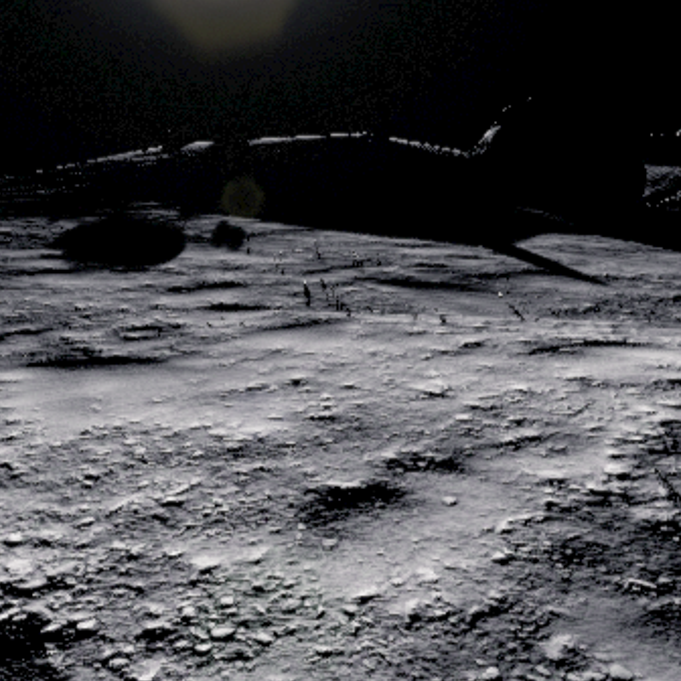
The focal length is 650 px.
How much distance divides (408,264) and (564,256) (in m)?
2.73

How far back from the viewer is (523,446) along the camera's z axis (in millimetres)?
2850

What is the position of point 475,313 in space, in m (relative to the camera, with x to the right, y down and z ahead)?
(1.26, -0.28, 6.49)

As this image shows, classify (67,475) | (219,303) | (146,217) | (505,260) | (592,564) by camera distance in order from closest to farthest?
1. (592,564)
2. (67,475)
3. (219,303)
4. (505,260)
5. (146,217)

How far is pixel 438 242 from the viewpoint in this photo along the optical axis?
10636mm

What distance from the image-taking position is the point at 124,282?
7.31 meters

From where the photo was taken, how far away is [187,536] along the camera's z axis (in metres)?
2.20

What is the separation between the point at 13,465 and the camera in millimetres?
2780

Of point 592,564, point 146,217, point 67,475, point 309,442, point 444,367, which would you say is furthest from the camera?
point 146,217

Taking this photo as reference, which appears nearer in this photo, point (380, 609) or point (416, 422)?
point (380, 609)

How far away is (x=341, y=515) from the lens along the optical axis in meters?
2.32

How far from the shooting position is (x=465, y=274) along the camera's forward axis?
810cm

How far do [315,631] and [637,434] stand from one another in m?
1.79

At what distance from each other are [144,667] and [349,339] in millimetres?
3366

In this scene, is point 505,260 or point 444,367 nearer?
point 444,367

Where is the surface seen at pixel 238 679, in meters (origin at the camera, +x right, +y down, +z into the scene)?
(-0.25, 0.80, 1.58)

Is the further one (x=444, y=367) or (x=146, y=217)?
(x=146, y=217)

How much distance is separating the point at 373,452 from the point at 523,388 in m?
1.12

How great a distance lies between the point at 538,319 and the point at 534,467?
3.88m

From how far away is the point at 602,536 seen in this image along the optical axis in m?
2.22

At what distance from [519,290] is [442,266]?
1.32 m

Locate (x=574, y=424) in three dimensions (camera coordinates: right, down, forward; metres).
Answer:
(1.00, 0.36, 3.07)

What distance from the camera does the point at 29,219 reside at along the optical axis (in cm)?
1202
